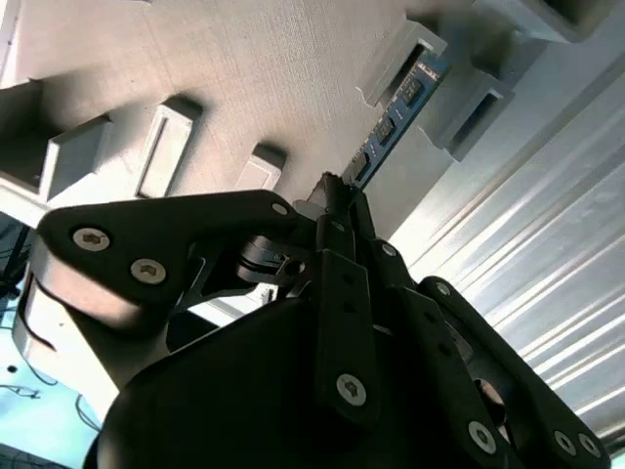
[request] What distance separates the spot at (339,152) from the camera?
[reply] 196 millimeters
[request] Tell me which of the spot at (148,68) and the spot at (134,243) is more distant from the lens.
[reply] The spot at (148,68)
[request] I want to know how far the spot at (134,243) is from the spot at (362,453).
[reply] 60 millimeters
